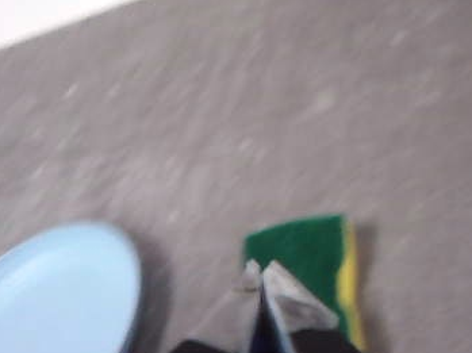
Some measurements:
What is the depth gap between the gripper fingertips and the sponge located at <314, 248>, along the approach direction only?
19.1cm
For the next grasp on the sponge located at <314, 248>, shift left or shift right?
Right
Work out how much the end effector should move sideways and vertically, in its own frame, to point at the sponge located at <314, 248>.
Right by 2.9cm, then down by 9.7cm
